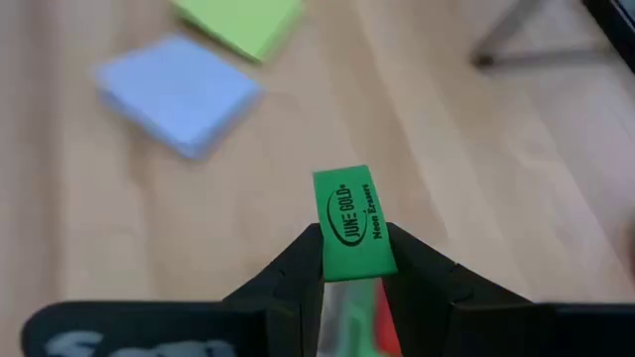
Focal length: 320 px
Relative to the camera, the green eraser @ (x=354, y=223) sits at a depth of 9.9 centimeters.
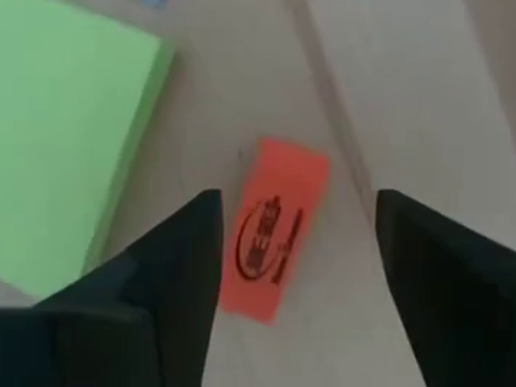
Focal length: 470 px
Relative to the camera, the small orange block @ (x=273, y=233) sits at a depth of 12.9 centimeters.
